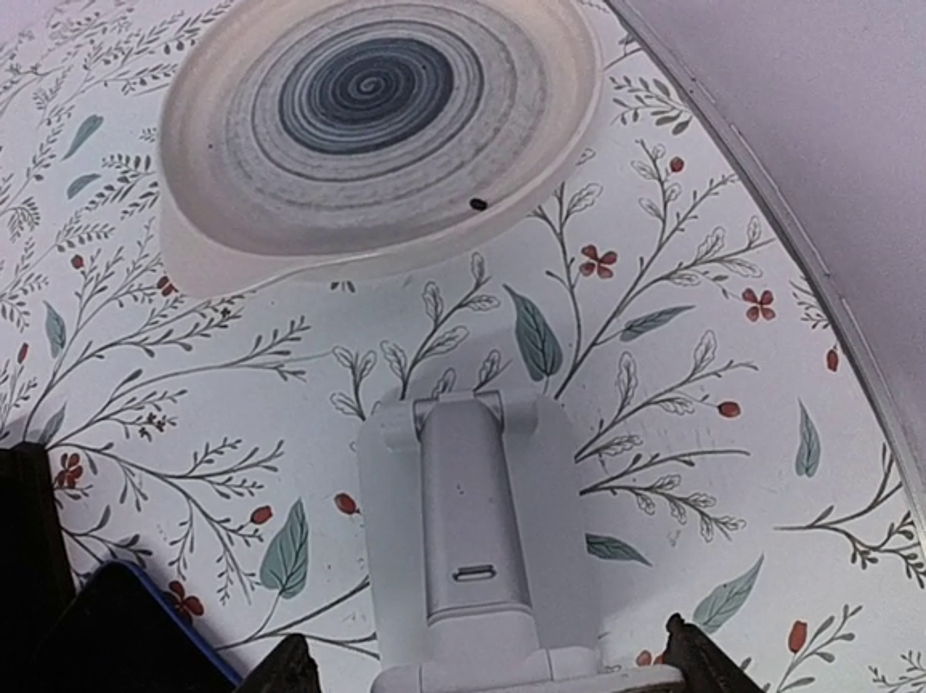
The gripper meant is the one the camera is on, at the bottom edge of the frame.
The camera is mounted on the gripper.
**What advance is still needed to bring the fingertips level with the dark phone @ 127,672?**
0.026 meters

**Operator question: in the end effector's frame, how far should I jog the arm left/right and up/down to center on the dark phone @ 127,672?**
0.127 meters left / 0.067 meters down

